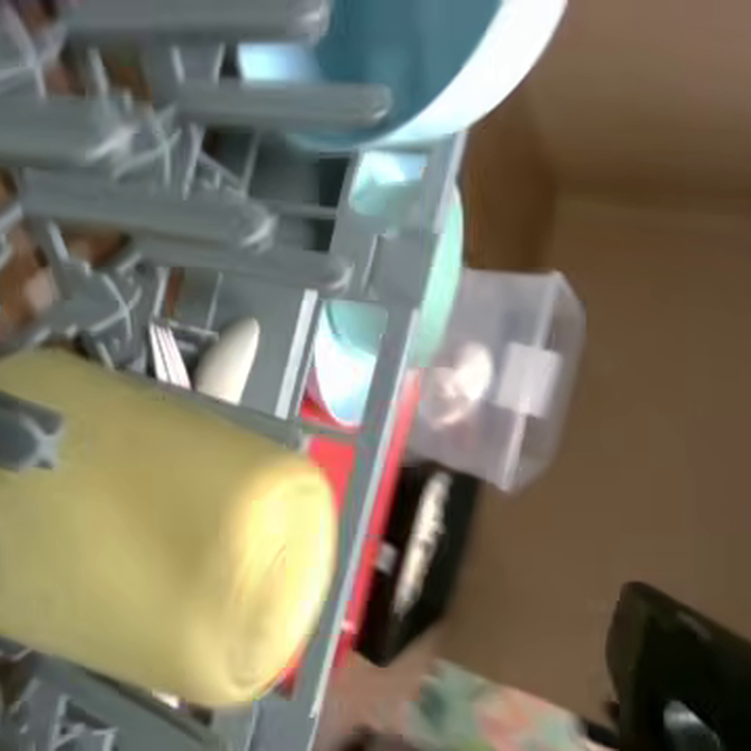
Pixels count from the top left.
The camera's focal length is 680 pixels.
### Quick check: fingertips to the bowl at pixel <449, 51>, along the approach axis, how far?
14.6 centimeters

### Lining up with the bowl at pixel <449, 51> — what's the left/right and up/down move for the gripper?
4.7 centimeters to the right, 7.1 centimeters up

